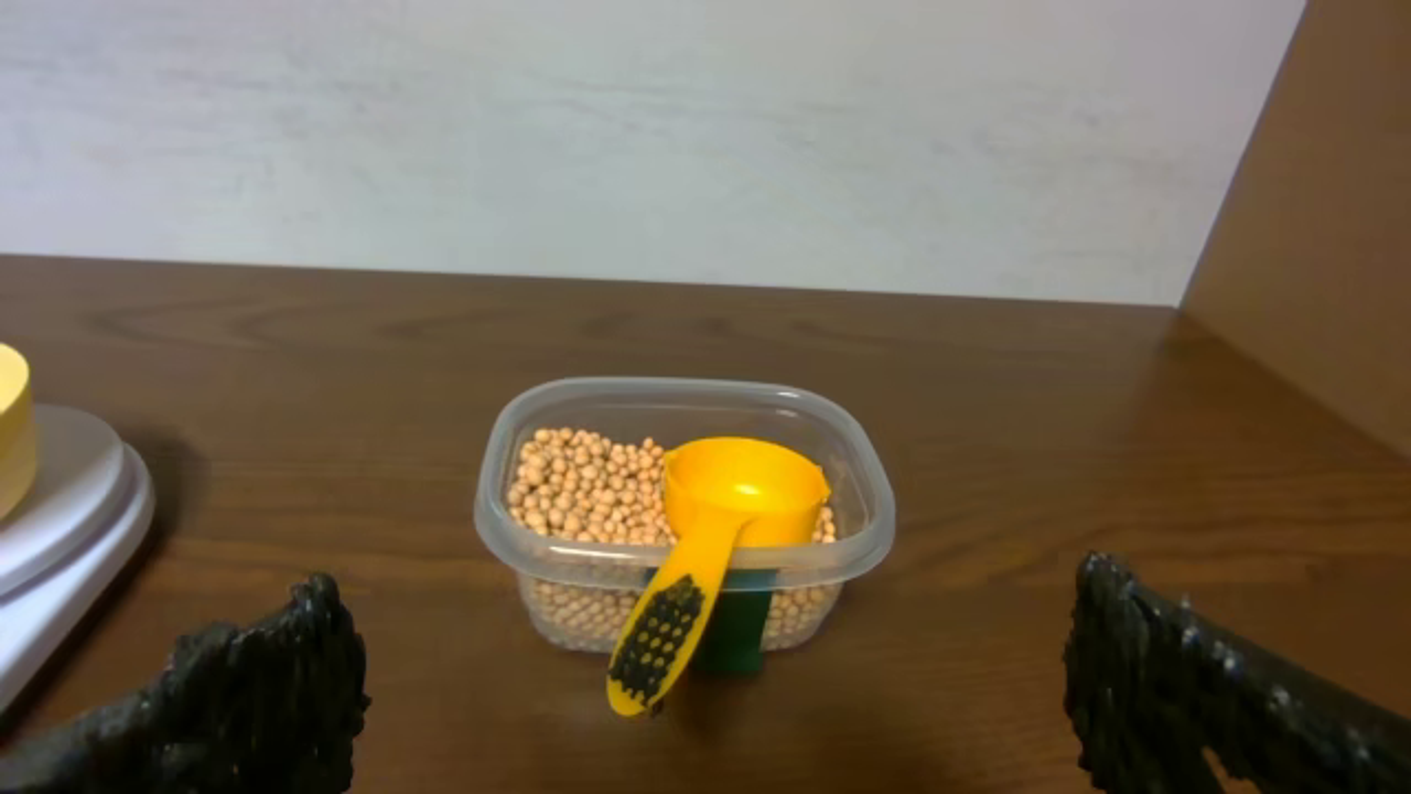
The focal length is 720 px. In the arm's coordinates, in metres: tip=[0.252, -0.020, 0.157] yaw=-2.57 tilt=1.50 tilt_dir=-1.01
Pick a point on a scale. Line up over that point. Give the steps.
Scale: at (76, 481)
Spot straight below the gripper: below the picture
Gap right in the picture ≈ -0.248 m
Gap up in the picture ≈ 0.169 m
Picture right, in the arm's axes = (cos(yaw), sin(yaw)) = (cos(-2.57), sin(-2.57)) = (-0.841, -0.541)
Picture up, in the arm's axes = (-sin(yaw), cos(yaw)) = (0.541, -0.841)
Move = gap right * picture right + gap up * picture up = -0.248 * (-0.841, -0.541) + 0.169 * (0.541, -0.841) = (0.300, -0.008) m
New position = tip + move = (0.252, -0.020) + (0.300, -0.008) = (0.552, -0.028) m
Distance to move = sqrt(0.300^2 + (-0.008)^2) = 0.300 m
Lined up to begin with (within 0.02 m)? 0.300 >= 0.02, so no
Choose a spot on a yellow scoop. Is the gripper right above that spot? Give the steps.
Yellow scoop: at (746, 488)
Spot straight below the gripper: below the picture
Gap right in the picture ≈ 0.027 m
Gap up in the picture ≈ 0.179 m
Picture right, in the arm's axes = (cos(yaw), sin(yaw)) = (cos(-2.57), sin(-2.57)) = (-0.841, -0.541)
Picture up, in the arm's axes = (-sin(yaw), cos(yaw)) = (0.541, -0.841)
Move = gap right * picture right + gap up * picture up = 0.027 * (-0.841, -0.541) + 0.179 * (0.541, -0.841) = (0.074, -0.165) m
New position = tip + move = (0.252, -0.020) + (0.074, -0.165) = (0.326, -0.185) m
Distance to move = sqrt(0.074^2 + (-0.165)^2) = 0.181 m
Lined up (within 0.02 m)? 0.181 >= 0.02, so no
